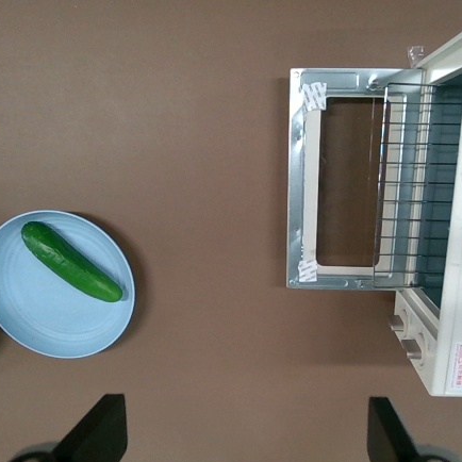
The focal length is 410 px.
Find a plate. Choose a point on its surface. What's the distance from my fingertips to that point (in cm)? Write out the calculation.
Where the fingertips would meet: at (254, 397), depth ≈ 15.5 cm
Plate: at (47, 314), depth ≈ 62.0 cm
Ahead = object depth − fingertip depth = 62.0 − 15.5 = 46.5 cm
Right of the fingertips ≈ -34.5 cm
Down from the fingertips ≈ 3.6 cm
Distance = √(ahead² + right² + down²) = √(46.5² + (-34.5)² + 3.6²) = 58.0 cm
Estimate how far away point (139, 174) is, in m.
0.575
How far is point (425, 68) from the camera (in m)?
0.485
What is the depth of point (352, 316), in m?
0.627
